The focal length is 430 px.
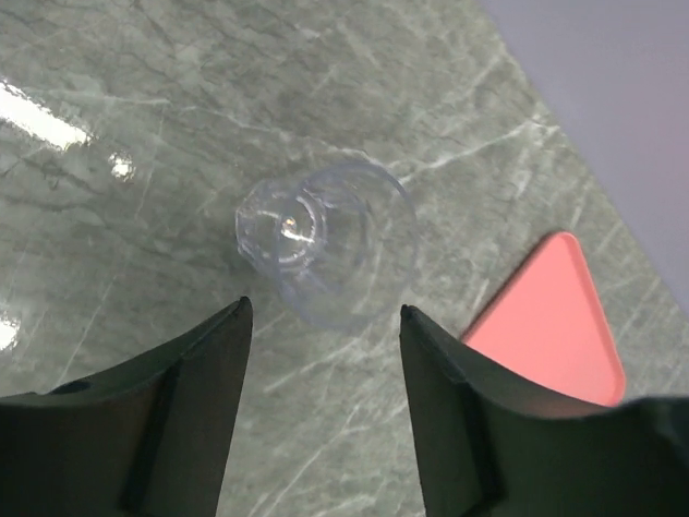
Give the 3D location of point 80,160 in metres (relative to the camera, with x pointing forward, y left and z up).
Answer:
(0.219, 0.138, 0.051)

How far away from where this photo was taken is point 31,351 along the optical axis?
224 millimetres

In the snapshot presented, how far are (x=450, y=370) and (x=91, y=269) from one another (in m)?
0.217

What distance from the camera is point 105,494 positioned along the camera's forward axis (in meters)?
0.064

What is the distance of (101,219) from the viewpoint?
230 mm

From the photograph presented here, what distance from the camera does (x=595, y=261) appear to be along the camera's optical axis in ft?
1.624

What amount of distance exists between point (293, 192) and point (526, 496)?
249 millimetres

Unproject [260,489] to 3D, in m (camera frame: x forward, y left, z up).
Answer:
(0.314, 0.063, -0.172)

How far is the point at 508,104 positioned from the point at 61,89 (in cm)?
33.2

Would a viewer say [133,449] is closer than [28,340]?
Yes

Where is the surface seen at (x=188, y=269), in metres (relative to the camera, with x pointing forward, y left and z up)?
(0.259, 0.095, -0.007)

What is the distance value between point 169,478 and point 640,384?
2.396ft

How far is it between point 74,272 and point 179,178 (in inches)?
2.98

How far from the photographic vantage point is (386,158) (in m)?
0.318

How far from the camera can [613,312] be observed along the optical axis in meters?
0.539

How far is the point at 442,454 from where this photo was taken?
0.286 ft

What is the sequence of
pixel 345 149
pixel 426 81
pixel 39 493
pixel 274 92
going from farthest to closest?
pixel 426 81, pixel 345 149, pixel 274 92, pixel 39 493

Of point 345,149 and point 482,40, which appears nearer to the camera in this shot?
point 345,149

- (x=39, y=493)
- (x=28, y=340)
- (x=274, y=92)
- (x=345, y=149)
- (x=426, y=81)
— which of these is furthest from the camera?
(x=426, y=81)

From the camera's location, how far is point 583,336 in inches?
19.87

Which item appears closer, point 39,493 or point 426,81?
point 39,493

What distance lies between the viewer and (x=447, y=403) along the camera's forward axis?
0.083 meters

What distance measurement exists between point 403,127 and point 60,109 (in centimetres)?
21.8
